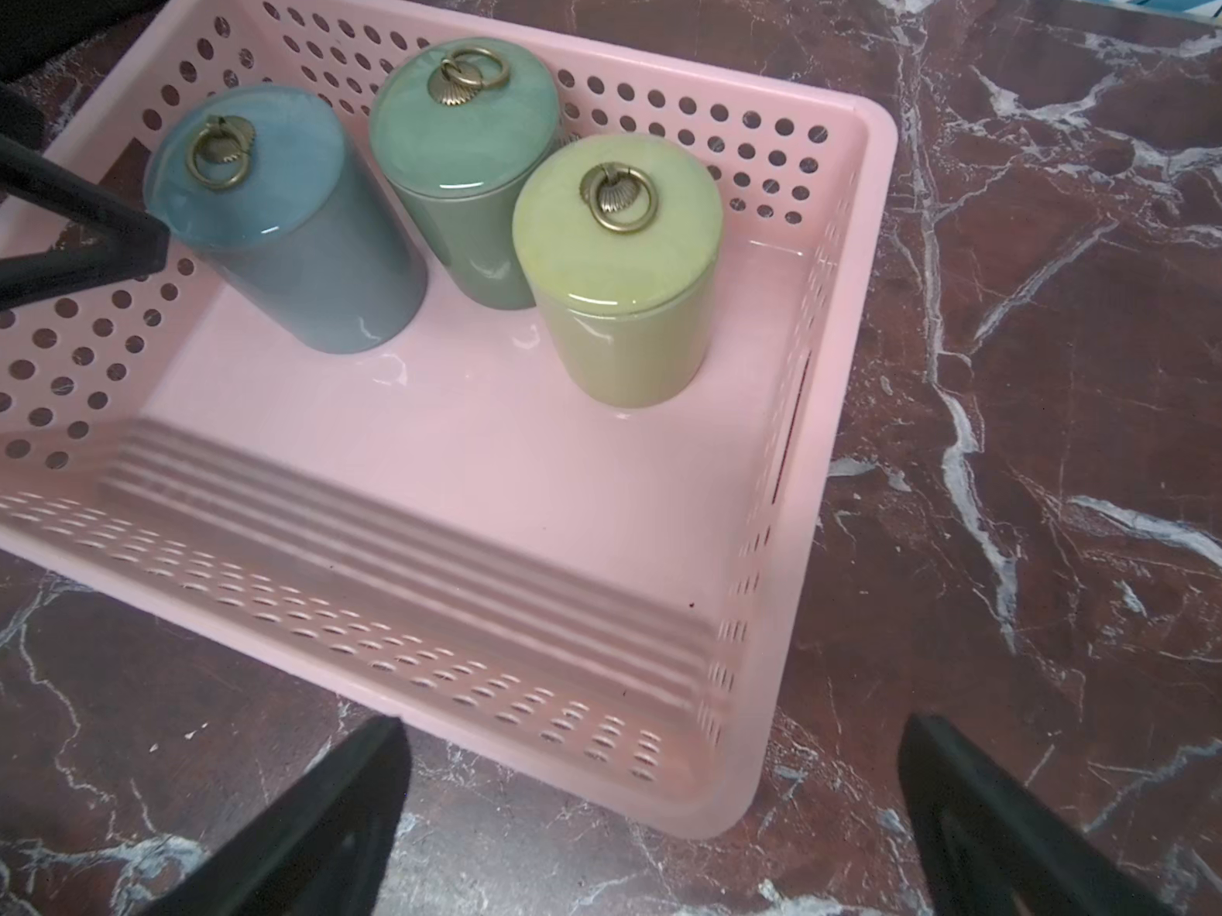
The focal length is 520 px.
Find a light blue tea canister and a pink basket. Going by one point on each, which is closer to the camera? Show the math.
Light blue tea canister: pixel (263, 191), depth: about 19.9 cm
Pink basket: pixel (521, 562), depth: about 24.3 cm
Depths: 19.9 < 24.3
Closer: light blue tea canister
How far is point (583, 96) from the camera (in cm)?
24.8
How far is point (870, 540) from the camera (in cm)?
24.2
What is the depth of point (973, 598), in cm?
23.3
